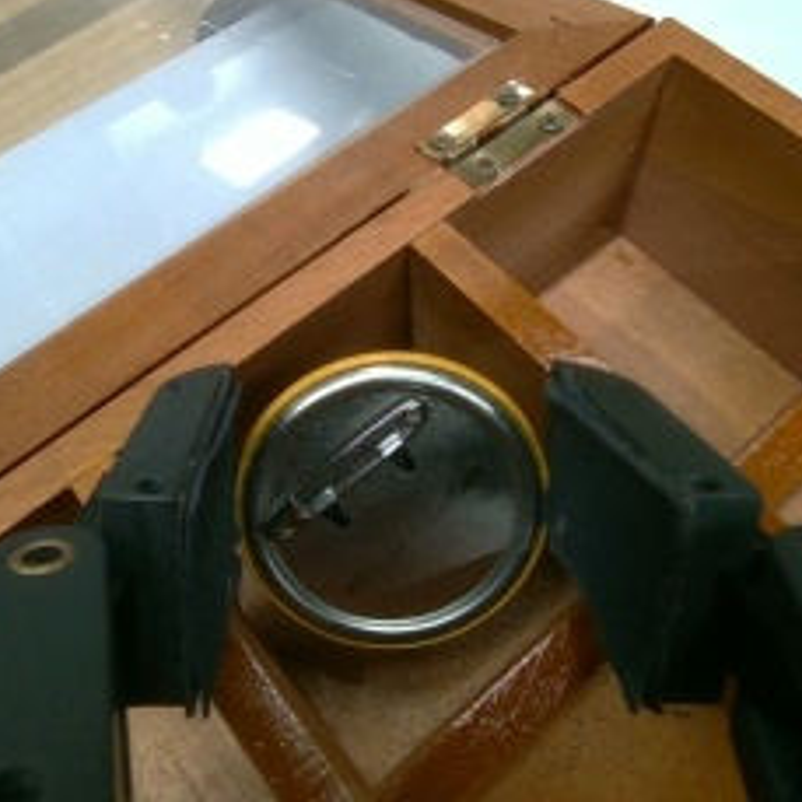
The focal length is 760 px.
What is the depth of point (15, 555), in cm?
6.7
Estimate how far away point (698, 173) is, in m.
0.149
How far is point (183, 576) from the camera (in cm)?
7.2
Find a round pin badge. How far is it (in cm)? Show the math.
Position in the image: (386, 495)
Edges: (393, 351), (393, 649)
Span in the image = 649 - 351 = 298 px
True span: about 3.8 cm
Depth = focal length * true span / span in the image = 760 * 3.8 / 298 = 9.7 cm
